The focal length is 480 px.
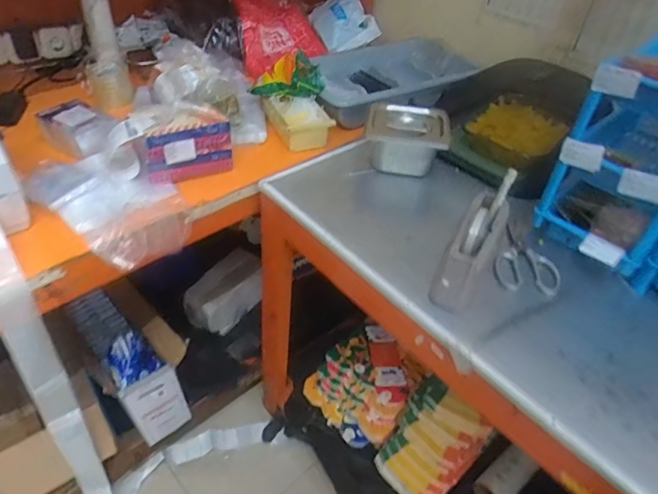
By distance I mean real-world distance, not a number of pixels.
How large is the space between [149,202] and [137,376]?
0.47m

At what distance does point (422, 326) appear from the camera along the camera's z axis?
0.78m

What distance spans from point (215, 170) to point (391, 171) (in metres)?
0.37

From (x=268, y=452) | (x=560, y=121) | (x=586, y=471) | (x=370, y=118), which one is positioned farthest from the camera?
(x=268, y=452)

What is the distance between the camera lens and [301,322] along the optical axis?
1523mm

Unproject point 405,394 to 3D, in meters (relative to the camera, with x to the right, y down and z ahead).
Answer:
(0.215, 0.412, 1.350)

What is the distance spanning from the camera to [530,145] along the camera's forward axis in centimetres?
116.6

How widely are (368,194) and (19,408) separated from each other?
3.377ft

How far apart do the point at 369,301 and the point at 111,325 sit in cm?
86.9

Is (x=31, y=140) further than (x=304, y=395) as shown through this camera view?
No

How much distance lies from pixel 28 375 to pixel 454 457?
38.05 inches

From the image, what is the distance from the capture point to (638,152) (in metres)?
0.97

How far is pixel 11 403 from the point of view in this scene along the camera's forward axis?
1214 millimetres

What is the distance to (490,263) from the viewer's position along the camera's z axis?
0.84 metres

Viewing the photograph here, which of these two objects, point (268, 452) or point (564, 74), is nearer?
point (564, 74)

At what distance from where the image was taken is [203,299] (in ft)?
5.03

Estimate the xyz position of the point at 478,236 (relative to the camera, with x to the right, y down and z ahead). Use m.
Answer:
(0.255, -0.017, 0.820)

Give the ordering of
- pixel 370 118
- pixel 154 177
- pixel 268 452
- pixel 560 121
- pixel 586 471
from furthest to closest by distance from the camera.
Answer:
pixel 268 452 > pixel 560 121 > pixel 370 118 > pixel 154 177 > pixel 586 471

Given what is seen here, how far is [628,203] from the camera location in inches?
32.41

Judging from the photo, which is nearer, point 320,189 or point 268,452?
point 320,189

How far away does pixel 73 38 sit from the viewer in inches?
53.77

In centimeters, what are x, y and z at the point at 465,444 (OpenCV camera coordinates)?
(34.2, 49.6, 120.9)

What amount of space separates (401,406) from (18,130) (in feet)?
3.99
